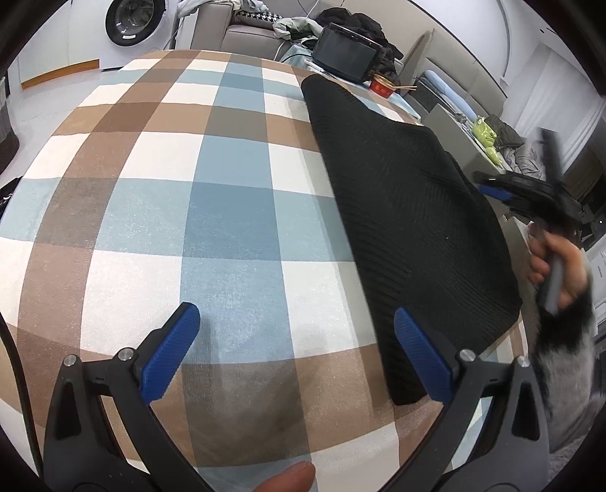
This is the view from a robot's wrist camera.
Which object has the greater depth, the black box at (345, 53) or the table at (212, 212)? black box
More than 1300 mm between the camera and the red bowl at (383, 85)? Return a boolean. false
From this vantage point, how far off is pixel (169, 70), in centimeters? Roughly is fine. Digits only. 28
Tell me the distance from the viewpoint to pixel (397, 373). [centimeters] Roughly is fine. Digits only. 14
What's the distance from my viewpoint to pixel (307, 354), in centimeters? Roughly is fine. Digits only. 14
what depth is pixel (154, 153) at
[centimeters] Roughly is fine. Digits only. 18
